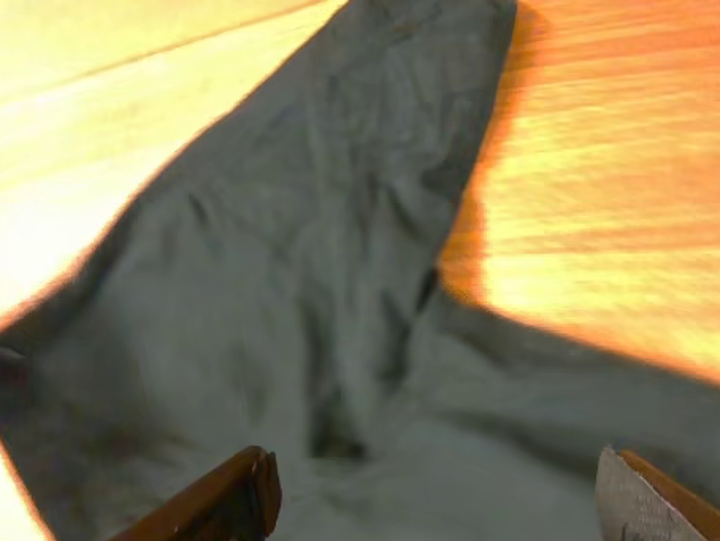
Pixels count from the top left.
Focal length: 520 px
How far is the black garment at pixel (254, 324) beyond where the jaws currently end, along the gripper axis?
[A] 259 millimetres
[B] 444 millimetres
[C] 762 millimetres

[A] 259 millimetres

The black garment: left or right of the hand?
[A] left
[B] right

[A] left

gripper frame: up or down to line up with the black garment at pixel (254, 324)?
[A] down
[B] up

[A] down

